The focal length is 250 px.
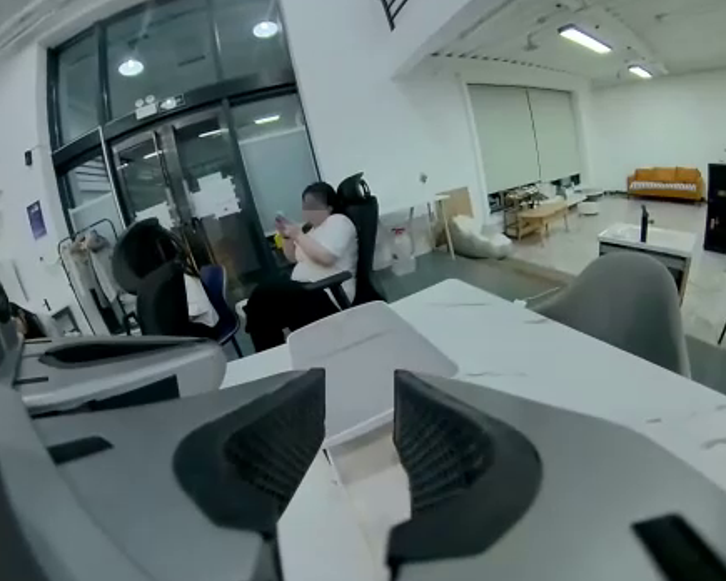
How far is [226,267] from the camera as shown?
2.889m

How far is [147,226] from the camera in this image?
1.755ft

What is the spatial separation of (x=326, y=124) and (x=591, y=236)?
12.503ft

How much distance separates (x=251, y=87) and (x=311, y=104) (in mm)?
792

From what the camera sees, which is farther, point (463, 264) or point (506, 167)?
point (506, 167)

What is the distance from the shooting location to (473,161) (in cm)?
308.1

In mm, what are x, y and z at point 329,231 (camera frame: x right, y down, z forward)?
(-183, -318, 1331)

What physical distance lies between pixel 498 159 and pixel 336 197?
10.745 ft

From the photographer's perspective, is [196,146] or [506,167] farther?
[506,167]

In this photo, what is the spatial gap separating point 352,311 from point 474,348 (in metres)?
0.232

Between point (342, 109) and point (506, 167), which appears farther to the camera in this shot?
point (506, 167)

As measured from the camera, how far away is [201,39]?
181.9 centimetres

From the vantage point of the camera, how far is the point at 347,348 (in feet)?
1.280

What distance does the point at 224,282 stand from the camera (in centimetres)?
139.9

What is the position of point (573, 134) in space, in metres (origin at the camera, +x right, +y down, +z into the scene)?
(4.361, -3.018, 3.629)

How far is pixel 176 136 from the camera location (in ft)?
7.180

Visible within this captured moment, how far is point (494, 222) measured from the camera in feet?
11.526

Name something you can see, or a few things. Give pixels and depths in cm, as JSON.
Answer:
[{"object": "lid", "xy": [356, 346], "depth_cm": 39.0}]
